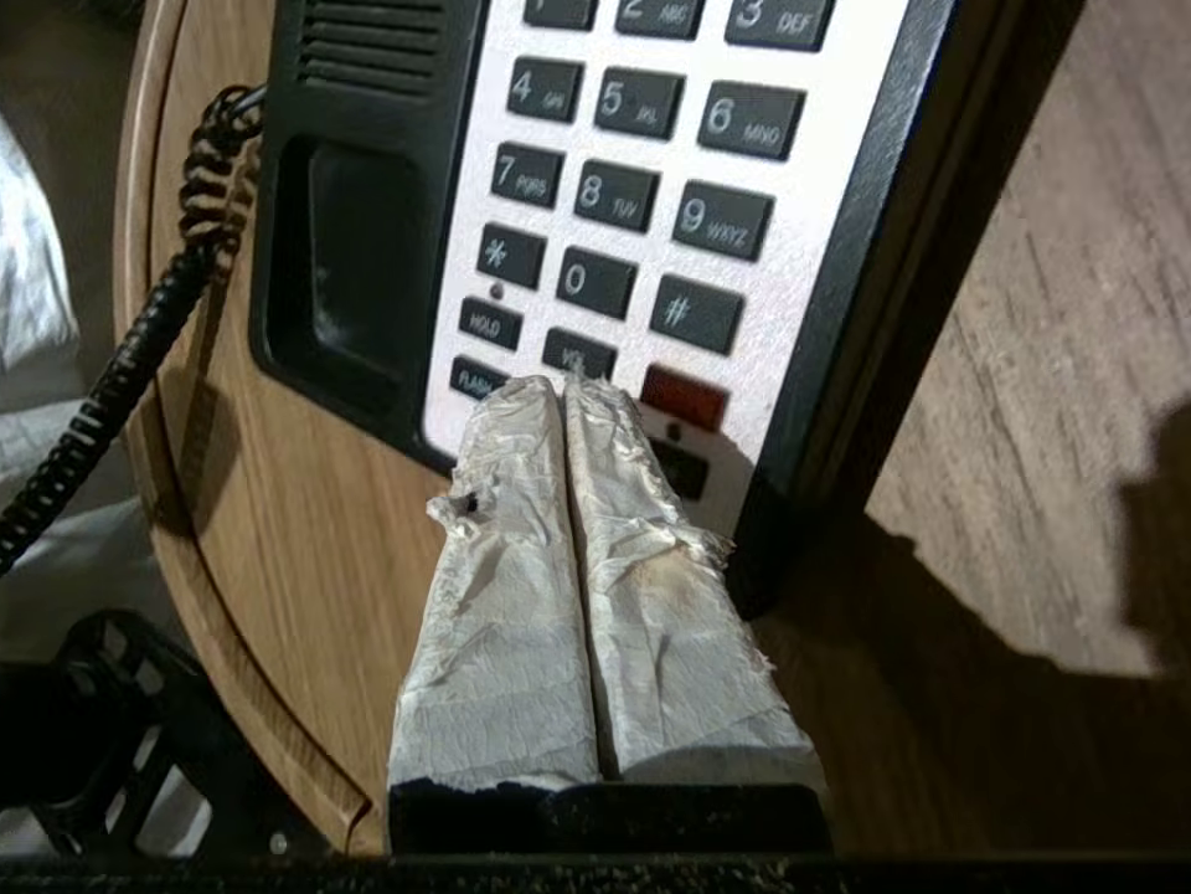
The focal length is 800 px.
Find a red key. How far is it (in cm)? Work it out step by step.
Pixel: (685, 397)
Edge pixels: (645, 384), (725, 414)
Span in the image = √((725 - 645)² + (414 - 384)²) = 85 px
Real span ≈ 1.4 cm
Depth = focal length × real span / span in the image = 800 × 1.4 / 85 = 13.2 cm
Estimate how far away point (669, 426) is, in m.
0.131
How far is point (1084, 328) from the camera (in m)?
0.124
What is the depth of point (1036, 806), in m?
0.132
